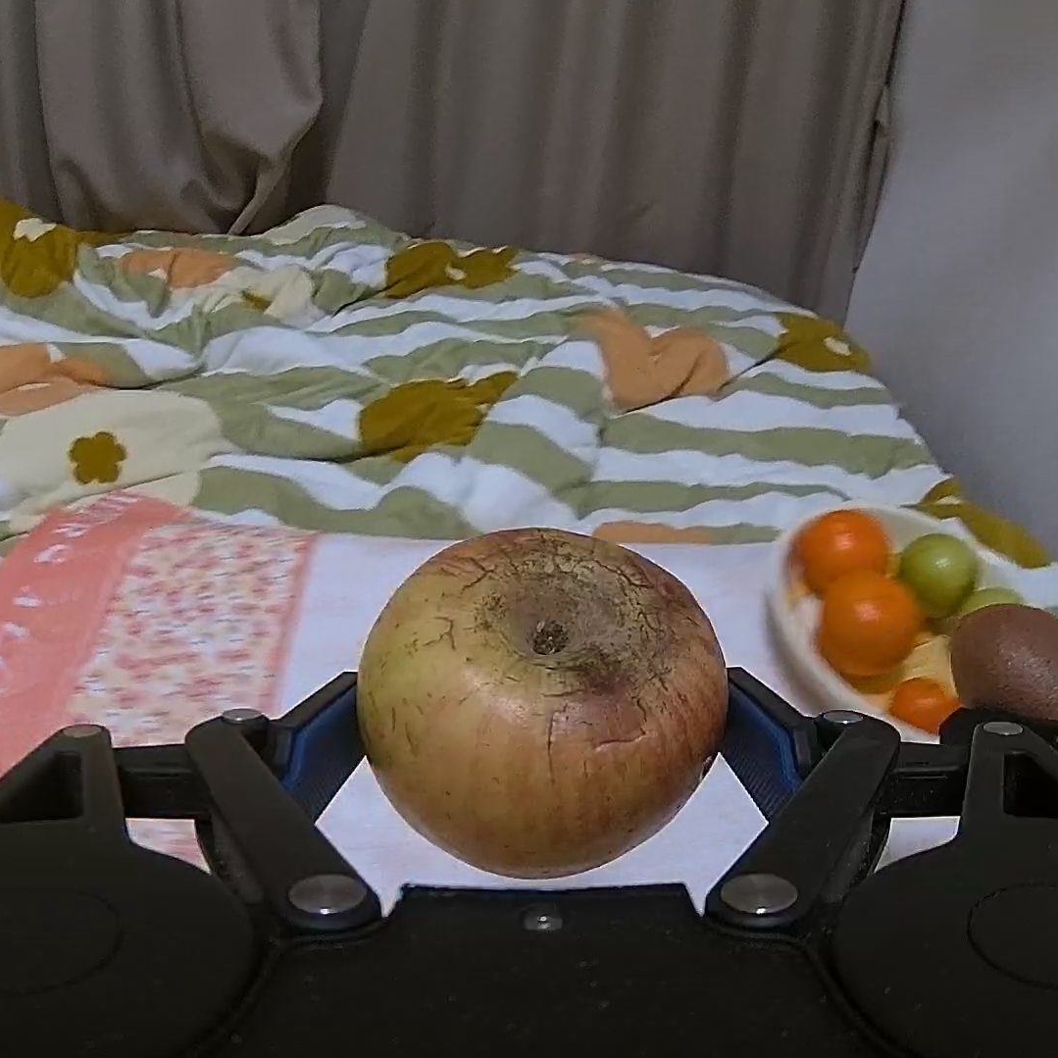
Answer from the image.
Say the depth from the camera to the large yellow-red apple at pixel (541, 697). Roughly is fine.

11 cm.

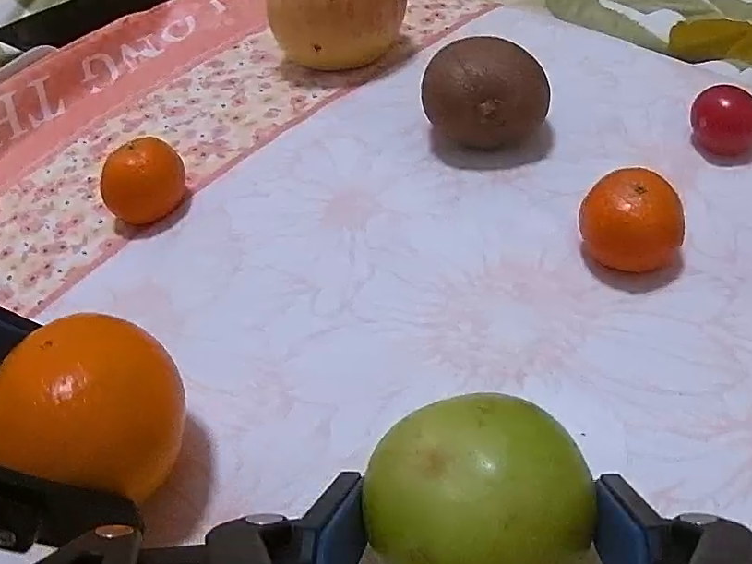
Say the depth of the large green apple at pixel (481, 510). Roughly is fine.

12 cm.

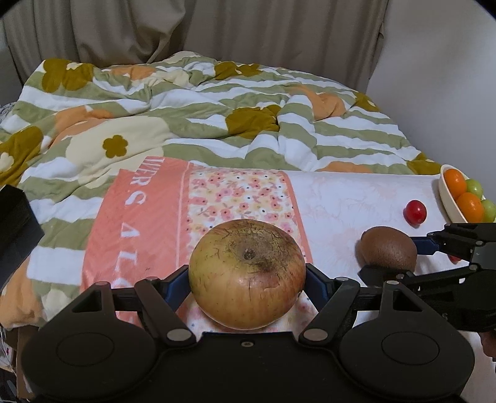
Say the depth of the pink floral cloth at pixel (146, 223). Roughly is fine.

19 cm.

